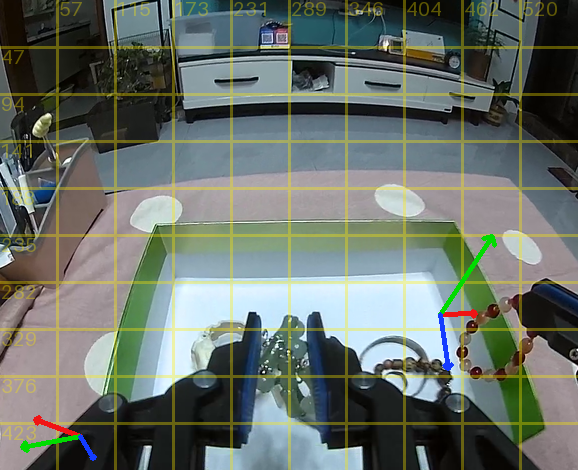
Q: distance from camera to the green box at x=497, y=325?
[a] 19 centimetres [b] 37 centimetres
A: a
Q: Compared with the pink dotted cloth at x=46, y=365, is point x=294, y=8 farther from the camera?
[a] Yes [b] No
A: a
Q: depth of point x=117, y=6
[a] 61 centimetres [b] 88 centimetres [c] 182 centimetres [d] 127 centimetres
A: d
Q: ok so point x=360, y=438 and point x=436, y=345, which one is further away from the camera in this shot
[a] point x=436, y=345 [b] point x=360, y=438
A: a
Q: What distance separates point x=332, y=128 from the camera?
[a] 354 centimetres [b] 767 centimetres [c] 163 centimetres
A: c
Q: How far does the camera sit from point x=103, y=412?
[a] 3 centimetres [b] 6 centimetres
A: b
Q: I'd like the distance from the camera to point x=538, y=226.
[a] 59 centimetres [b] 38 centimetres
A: b
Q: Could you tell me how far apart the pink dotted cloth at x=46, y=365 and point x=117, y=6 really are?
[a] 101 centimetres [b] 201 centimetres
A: b
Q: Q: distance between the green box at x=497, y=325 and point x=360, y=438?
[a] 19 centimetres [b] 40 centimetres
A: a
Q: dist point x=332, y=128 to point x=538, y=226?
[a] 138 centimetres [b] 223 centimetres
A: a
